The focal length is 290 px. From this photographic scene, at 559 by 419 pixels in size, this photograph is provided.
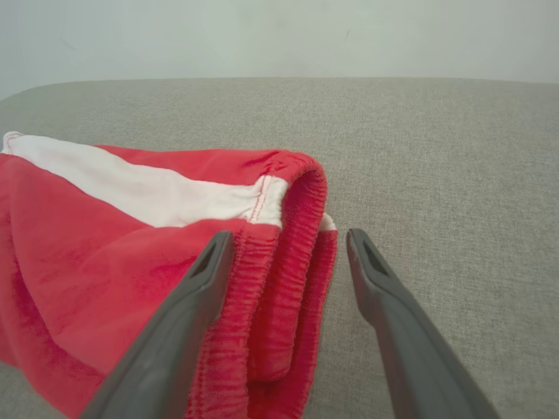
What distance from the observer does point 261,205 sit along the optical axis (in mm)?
121

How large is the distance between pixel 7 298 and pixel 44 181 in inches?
3.67

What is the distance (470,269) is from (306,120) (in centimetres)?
17.8

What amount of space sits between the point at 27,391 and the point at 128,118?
0.26 meters

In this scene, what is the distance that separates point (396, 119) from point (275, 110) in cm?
11.1

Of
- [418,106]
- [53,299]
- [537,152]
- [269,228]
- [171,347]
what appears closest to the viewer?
[171,347]

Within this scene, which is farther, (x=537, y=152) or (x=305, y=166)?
(x=537, y=152)

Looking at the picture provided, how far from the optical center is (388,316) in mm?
69

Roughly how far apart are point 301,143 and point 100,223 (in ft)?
0.49

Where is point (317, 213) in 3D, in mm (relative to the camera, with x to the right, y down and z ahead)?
(17, 2, 130)

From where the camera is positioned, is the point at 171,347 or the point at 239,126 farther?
the point at 239,126

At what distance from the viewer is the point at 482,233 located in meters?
0.15

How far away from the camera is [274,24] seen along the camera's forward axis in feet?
1.54

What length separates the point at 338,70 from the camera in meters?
0.48

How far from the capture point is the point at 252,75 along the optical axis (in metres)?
0.54

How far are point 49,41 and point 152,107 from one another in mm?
521

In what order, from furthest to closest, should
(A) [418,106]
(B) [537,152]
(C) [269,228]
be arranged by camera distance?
(A) [418,106]
(B) [537,152]
(C) [269,228]

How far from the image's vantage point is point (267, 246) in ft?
0.36

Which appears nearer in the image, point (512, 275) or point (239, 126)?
point (512, 275)

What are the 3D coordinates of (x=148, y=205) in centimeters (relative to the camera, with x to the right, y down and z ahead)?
(-8.1, -0.3, 18.3)

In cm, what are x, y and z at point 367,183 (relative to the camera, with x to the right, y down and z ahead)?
(5.9, -1.8, 18.9)

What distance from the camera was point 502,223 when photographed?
0.15m

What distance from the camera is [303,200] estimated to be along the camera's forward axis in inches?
5.21
